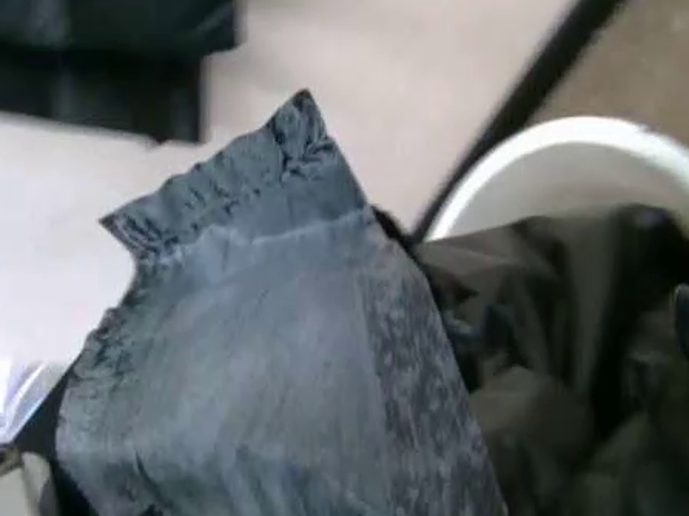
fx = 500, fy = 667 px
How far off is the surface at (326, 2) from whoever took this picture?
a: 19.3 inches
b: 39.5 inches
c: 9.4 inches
a: 19.3 inches

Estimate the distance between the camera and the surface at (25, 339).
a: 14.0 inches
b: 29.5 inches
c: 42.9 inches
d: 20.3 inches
b: 29.5 inches

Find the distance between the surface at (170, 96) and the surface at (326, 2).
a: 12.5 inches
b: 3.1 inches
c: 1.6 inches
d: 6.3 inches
d: 6.3 inches

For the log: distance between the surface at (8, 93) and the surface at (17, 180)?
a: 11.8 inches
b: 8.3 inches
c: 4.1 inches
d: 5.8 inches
d: 5.8 inches

